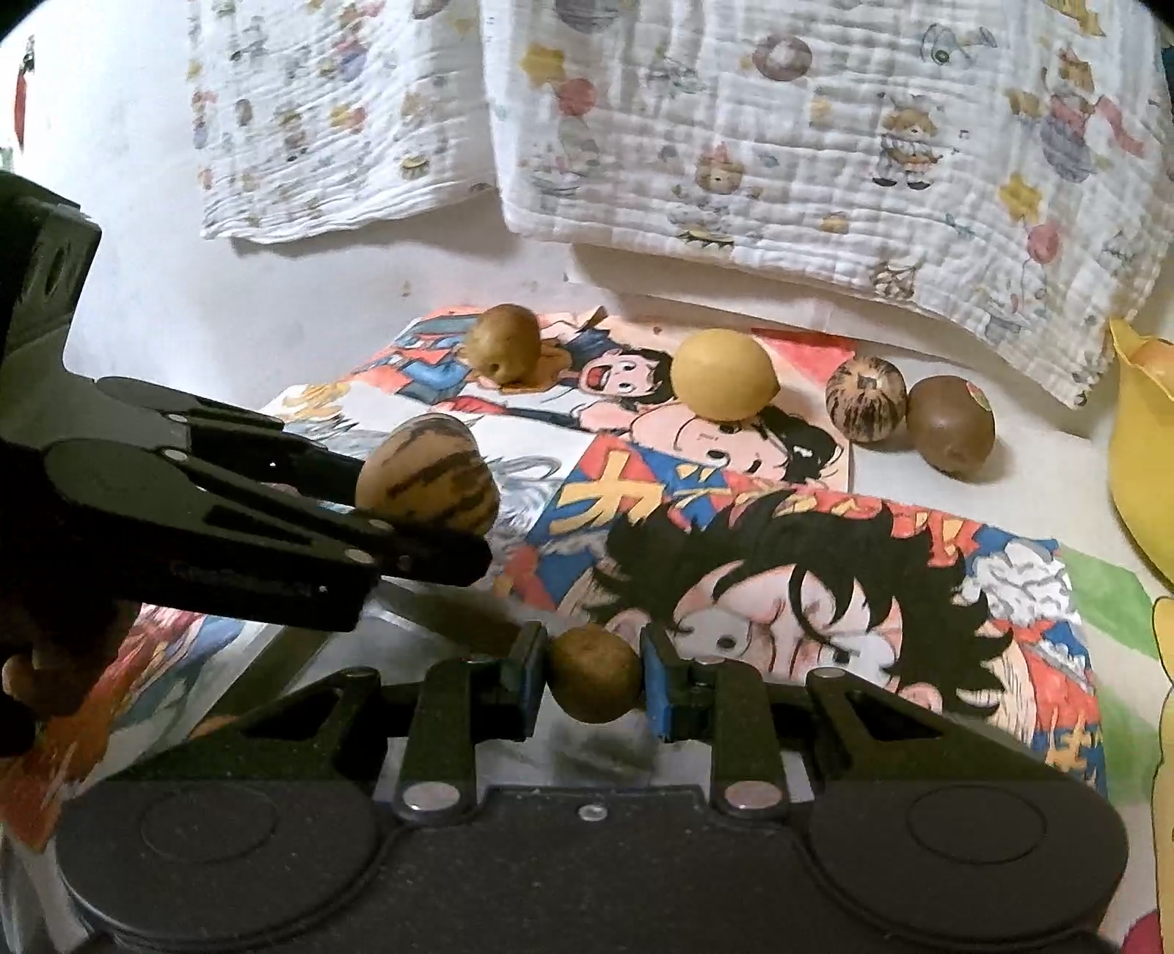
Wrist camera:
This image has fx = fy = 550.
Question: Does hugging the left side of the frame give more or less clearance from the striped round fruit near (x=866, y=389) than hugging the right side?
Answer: more

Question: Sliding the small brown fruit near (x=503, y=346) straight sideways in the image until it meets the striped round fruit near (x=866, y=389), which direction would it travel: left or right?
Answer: right

